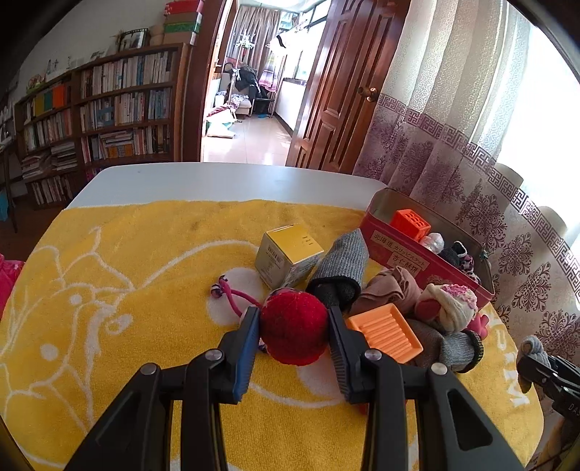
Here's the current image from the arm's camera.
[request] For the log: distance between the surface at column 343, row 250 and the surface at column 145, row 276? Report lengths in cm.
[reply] Looks like 21.7 centimeters.
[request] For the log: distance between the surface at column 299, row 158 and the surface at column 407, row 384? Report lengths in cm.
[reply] Looks like 164.7 centimeters.
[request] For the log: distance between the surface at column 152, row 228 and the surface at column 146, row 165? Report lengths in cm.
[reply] Looks like 27.8 centimeters.
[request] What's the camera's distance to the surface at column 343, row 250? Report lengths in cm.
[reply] I'd estimate 23.0 centimeters.
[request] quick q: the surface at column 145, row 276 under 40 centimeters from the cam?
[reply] yes
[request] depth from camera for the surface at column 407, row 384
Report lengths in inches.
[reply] I'd say 2.4 inches.
